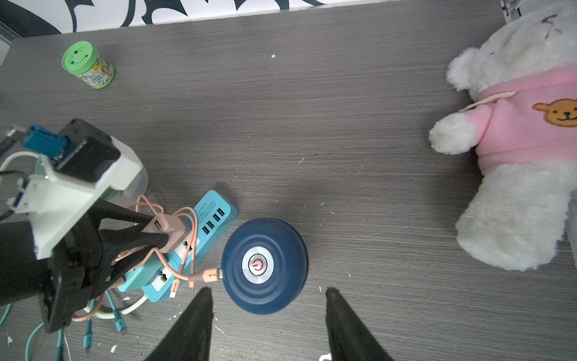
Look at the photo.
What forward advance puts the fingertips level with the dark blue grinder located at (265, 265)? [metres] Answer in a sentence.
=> Depth-wise, along the approach, the dark blue grinder located at (265, 265) lies in front of the fingers by 0.067 m.
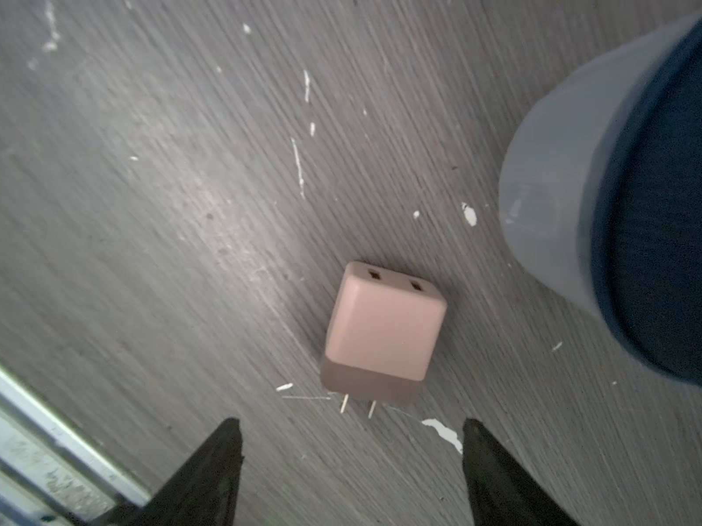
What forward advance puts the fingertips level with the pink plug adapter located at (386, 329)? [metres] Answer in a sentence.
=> Depth-wise, along the approach, the pink plug adapter located at (386, 329) lies in front of the fingers by 0.025 m.
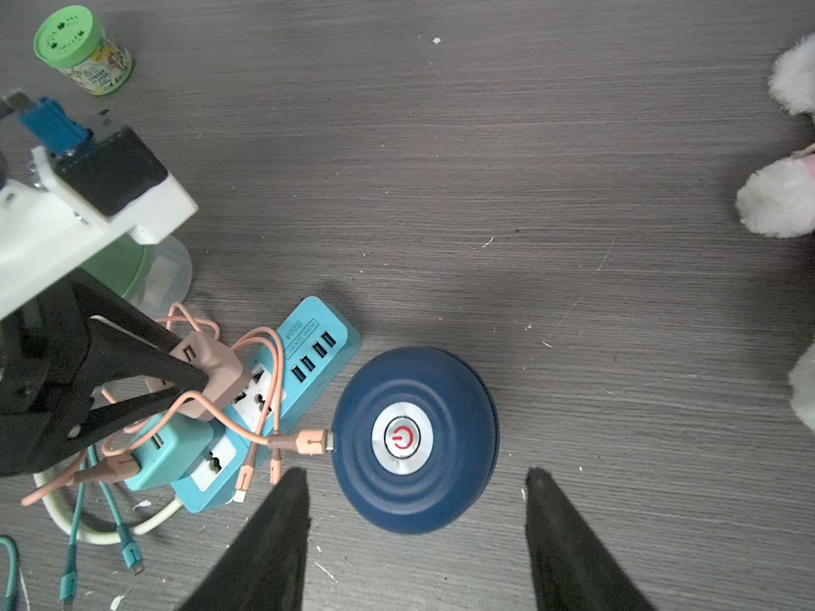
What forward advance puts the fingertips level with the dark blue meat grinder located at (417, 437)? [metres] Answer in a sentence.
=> Depth-wise, along the approach, the dark blue meat grinder located at (417, 437) lies in front of the fingers by 0.065 m.
